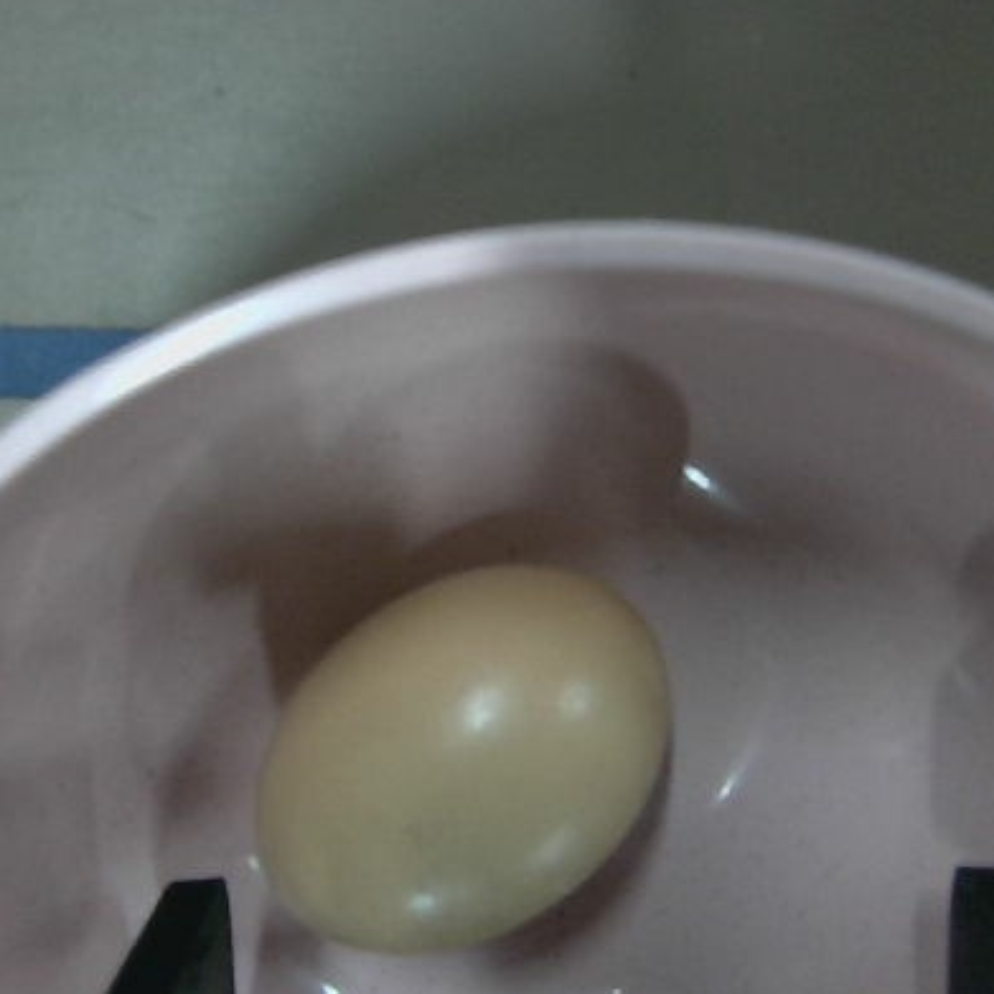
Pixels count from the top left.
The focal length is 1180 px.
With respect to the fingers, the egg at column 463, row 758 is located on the left.
